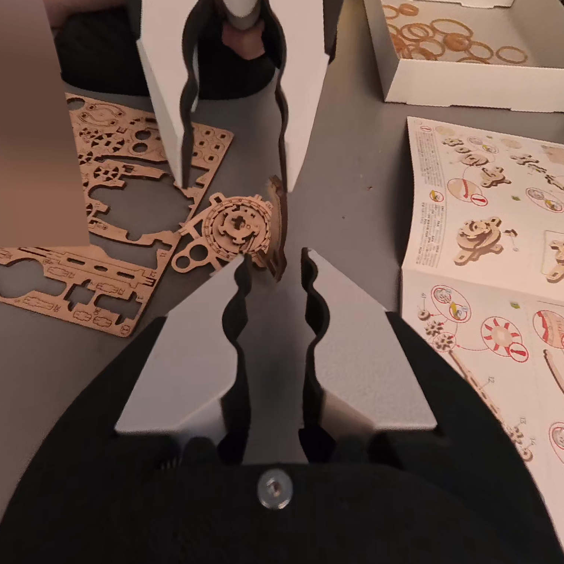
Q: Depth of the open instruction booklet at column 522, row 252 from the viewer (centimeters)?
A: 17.8 centimeters
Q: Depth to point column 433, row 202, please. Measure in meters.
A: 0.187 meters
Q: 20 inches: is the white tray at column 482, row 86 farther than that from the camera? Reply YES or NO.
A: NO
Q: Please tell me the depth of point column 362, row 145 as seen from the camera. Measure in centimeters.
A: 23.0 centimeters
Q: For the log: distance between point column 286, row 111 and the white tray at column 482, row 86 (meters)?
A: 0.198 meters
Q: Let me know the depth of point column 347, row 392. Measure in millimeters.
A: 71 millimeters
